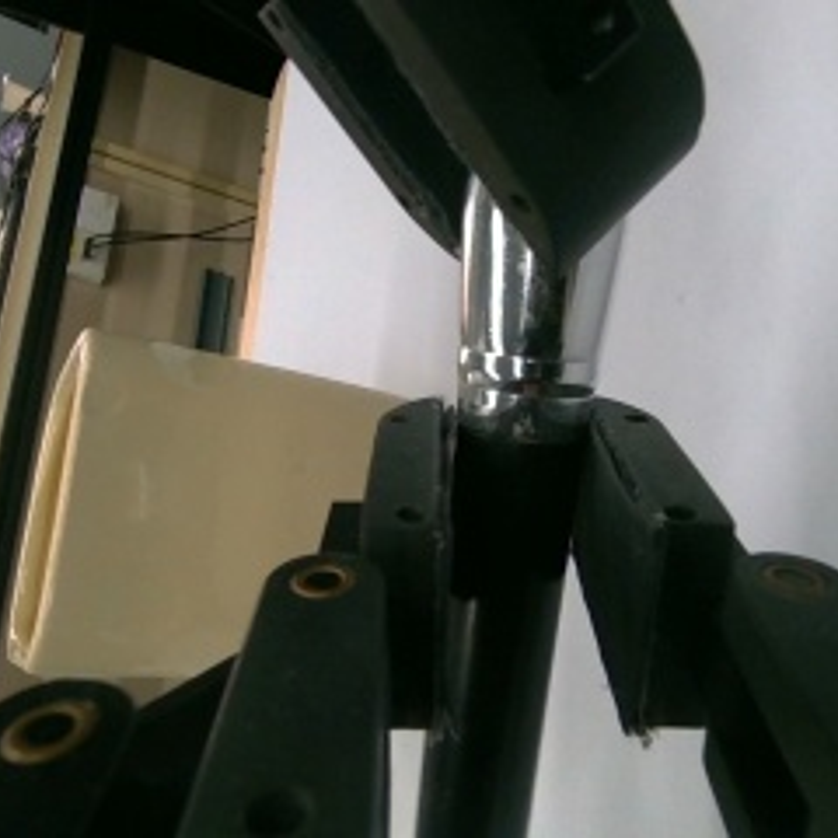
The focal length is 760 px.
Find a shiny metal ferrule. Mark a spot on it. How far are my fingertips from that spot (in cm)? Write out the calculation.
Where the fingertips would meet: pixel (499, 467), depth ≈ 11.4 cm
Shiny metal ferrule: pixel (532, 305), depth ≈ 8.0 cm
Ahead = object depth - fingertip depth = 8.0 - 11.4 = -3.4 cm
Right of the fingertips ≈ 0.1 cm
Down from the fingertips ≈ -1.9 cm
Distance = √(ahead² + right² + down²) = √((-3.4)² + 0.1² + (-1.9)²) = 3.9 cm
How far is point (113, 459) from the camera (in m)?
0.169
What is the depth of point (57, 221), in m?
1.092
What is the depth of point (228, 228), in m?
1.555
